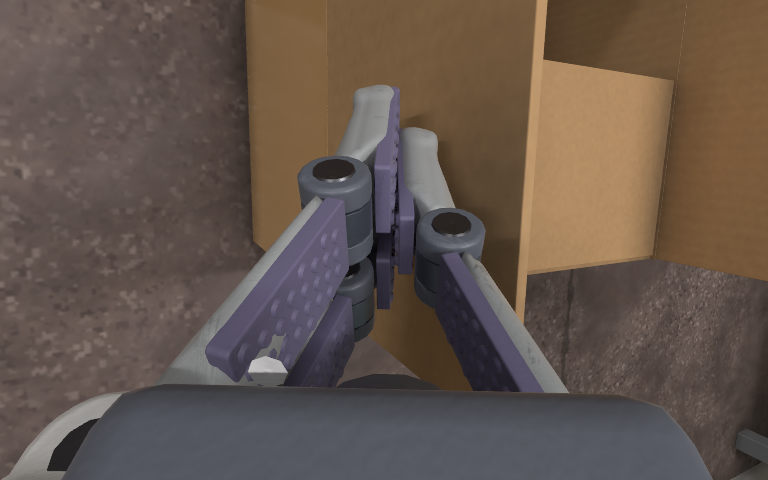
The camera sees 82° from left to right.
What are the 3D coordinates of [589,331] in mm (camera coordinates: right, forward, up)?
(366, 792, -163)

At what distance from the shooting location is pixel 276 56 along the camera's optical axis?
357 millimetres

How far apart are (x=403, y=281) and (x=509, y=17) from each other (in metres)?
0.108

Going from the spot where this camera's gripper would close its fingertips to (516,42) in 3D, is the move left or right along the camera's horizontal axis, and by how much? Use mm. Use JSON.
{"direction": "right", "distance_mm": 34}

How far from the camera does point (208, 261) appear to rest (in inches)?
18.87

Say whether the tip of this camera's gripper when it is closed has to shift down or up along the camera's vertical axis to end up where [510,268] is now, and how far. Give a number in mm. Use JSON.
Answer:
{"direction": "down", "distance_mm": 27}

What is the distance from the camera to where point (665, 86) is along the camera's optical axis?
1.314 ft

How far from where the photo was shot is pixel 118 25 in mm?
410

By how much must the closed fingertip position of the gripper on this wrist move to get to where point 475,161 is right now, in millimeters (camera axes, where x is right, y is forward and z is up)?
(26, 13, 7)

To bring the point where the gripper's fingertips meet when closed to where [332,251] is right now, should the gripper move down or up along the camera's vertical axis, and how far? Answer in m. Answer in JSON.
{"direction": "down", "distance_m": 0.020}

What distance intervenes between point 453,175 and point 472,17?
0.165 feet

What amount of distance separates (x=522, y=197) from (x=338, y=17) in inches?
6.57

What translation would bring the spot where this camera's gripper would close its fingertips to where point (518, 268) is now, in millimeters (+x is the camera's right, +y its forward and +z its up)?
(36, -1, -26)

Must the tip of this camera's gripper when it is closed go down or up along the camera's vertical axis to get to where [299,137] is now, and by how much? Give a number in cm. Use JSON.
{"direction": "up", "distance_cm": 5.4}

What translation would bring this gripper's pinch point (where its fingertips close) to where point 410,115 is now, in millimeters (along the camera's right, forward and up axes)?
(7, 47, 32)

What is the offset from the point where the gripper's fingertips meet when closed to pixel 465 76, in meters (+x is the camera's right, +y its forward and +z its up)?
(0.023, 0.014, 0.036)

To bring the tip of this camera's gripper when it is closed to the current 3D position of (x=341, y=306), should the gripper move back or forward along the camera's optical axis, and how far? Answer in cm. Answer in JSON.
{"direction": "back", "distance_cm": 3.4}

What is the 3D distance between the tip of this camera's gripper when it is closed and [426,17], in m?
0.073

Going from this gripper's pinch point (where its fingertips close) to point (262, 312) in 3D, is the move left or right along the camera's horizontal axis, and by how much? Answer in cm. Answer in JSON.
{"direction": "left", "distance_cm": 2.0}

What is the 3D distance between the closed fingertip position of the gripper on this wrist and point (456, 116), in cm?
3.8
